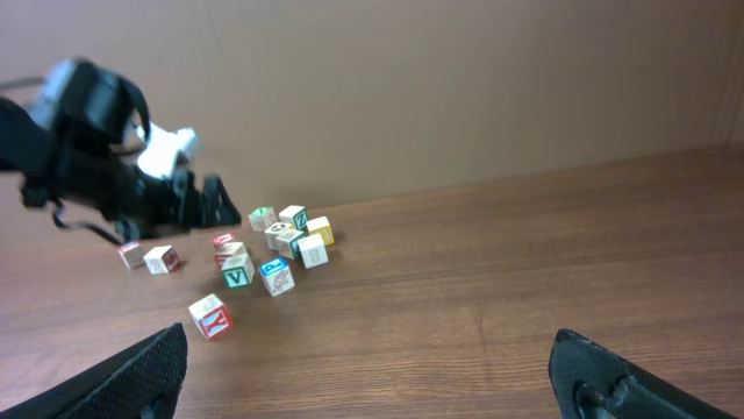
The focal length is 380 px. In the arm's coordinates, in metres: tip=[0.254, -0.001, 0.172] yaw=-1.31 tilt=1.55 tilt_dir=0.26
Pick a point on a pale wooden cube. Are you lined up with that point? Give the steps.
Pale wooden cube: at (274, 269)
Spot straight below the gripper: below the image
Error right in the image ~ -0.140 m
Error up in the image ~ 0.291 m
Image right, in the arm's axes = (cos(yaw), sin(yaw)) = (cos(-1.31), sin(-1.31)) = (0.258, -0.966)
Image up, in the arm's axes = (-sin(yaw), cos(yaw)) = (0.966, 0.258)
Move = error right * image right + error up * image up = -0.140 * (0.258, -0.966) + 0.291 * (0.966, 0.258) = (0.245, 0.210) m
New position = tip + move = (0.254, -0.001) + (0.245, 0.210) = (0.499, 0.209) m
Distance to move = sqrt(0.245**2 + 0.210**2) = 0.323 m
Lined up (within 0.02 m)? 0.323 >= 0.02, so no
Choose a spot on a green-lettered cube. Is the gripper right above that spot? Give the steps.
Green-lettered cube: at (238, 271)
Spot straight below the gripper: below the image
Error right in the image ~ -0.192 m
Error up in the image ~ 0.309 m
Image right, in the arm's axes = (cos(yaw), sin(yaw)) = (cos(-1.31), sin(-1.31)) = (0.258, -0.966)
Image up, in the arm's axes = (-sin(yaw), cos(yaw)) = (0.966, 0.258)
Move = error right * image right + error up * image up = -0.192 * (0.258, -0.966) + 0.309 * (0.966, 0.258) = (0.249, 0.265) m
New position = tip + move = (0.254, -0.001) + (0.249, 0.265) = (0.503, 0.264) m
Distance to move = sqrt(0.249**2 + 0.265**2) = 0.364 m
Lined up (within 0.02 m)? 0.364 >= 0.02, so no
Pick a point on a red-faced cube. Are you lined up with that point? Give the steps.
Red-faced cube: at (207, 310)
Spot straight below the gripper: below the image
Error right in the image ~ -0.196 m
Error up in the image ~ 0.229 m
Image right, in the arm's axes = (cos(yaw), sin(yaw)) = (cos(-1.31), sin(-1.31)) = (0.258, -0.966)
Image up, in the arm's axes = (-sin(yaw), cos(yaw)) = (0.966, 0.258)
Move = error right * image right + error up * image up = -0.196 * (0.258, -0.966) + 0.229 * (0.966, 0.258) = (0.171, 0.248) m
New position = tip + move = (0.254, -0.001) + (0.171, 0.248) = (0.425, 0.247) m
Distance to move = sqrt(0.171**2 + 0.248**2) = 0.301 m
Lined up (within 0.02 m)? 0.301 >= 0.02, so no
